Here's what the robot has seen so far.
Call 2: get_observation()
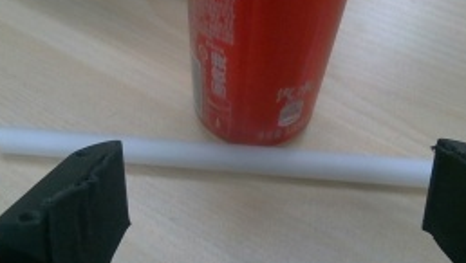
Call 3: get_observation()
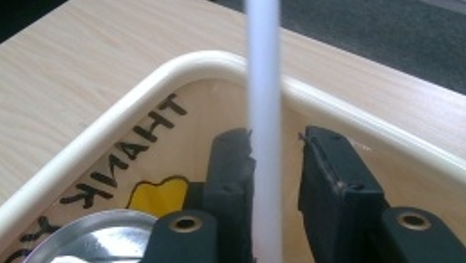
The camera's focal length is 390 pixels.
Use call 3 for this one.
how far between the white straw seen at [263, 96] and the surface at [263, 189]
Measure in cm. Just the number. 2.9
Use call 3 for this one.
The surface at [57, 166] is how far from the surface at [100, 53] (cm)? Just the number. 30.7
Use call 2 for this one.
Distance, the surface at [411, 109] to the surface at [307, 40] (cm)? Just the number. 9.4
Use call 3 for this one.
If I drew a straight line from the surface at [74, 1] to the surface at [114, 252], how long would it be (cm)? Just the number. 47.5
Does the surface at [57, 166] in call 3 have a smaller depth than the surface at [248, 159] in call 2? Yes.
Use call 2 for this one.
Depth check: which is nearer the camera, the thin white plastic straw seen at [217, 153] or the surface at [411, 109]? thin white plastic straw seen at [217, 153]
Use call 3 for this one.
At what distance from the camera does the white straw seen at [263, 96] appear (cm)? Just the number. 10.9
